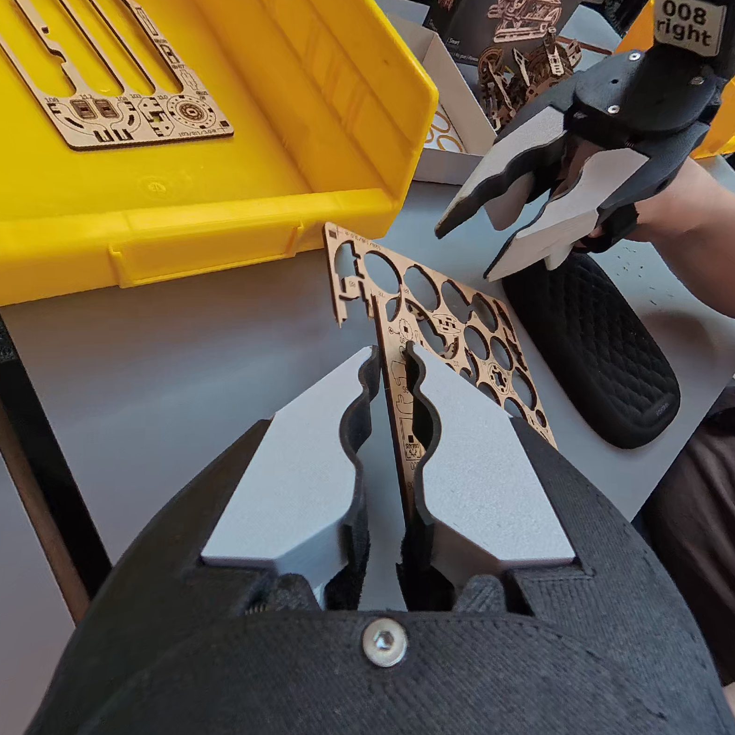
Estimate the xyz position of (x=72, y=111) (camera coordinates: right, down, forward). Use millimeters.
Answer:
(-153, -133, 216)

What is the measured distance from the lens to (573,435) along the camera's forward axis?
0.257 metres

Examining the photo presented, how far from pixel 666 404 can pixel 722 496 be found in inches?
7.54

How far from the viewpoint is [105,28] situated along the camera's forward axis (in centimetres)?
25.6

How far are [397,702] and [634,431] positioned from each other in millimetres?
287

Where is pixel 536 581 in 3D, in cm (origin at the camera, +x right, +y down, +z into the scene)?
(2.8, 3.5, 5.8)

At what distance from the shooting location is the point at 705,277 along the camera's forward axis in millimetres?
339

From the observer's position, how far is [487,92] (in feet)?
1.338

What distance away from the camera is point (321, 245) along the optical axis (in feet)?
0.691

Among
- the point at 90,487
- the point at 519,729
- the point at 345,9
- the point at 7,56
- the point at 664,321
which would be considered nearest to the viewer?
the point at 519,729

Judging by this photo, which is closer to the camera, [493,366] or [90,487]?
[90,487]

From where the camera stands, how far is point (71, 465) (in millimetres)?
153

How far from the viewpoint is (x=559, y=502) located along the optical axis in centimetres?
7.0

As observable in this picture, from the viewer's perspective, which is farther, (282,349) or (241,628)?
(282,349)

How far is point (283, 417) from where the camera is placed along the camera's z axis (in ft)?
0.321

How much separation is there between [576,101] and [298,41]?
6.64 inches

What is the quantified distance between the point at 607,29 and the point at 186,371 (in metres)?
1.200

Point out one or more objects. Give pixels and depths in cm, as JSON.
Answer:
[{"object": "big plastic storage bin", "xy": [346, 94], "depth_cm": 21.5}, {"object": "tabletop", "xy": [181, 399], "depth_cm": 17.8}]
